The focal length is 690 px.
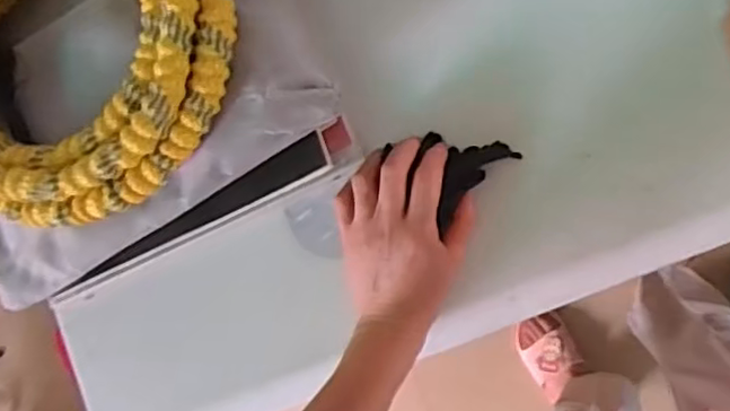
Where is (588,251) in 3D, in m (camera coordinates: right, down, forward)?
(0.179, 0.036, 0.544)

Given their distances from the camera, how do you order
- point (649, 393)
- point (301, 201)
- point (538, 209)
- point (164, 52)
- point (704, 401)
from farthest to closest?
point (649, 393) → point (704, 401) → point (301, 201) → point (538, 209) → point (164, 52)

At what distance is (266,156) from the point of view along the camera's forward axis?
53.8cm

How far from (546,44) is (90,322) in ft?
1.52

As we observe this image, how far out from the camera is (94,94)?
0.58 meters

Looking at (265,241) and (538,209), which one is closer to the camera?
(538,209)

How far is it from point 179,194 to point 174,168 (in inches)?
1.30

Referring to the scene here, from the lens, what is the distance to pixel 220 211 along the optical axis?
0.58 meters

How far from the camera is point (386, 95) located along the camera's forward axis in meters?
0.59

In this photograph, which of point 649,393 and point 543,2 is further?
point 649,393

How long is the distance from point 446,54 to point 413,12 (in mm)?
50

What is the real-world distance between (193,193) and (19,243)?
0.16 m

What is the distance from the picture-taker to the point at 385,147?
555mm

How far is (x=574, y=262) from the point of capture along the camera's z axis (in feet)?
1.79

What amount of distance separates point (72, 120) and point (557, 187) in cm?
39.5

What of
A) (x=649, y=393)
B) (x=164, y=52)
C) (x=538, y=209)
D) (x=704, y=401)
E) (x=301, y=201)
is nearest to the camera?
(x=164, y=52)

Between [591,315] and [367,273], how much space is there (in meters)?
0.85

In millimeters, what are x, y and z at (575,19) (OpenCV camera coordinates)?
(168, -147, 527)

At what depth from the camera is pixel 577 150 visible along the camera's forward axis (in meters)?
0.54

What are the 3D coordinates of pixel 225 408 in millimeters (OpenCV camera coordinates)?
(-135, 198, 732)

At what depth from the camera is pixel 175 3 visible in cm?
48.8

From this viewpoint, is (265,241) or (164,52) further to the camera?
(265,241)

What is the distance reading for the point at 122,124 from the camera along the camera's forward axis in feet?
1.67
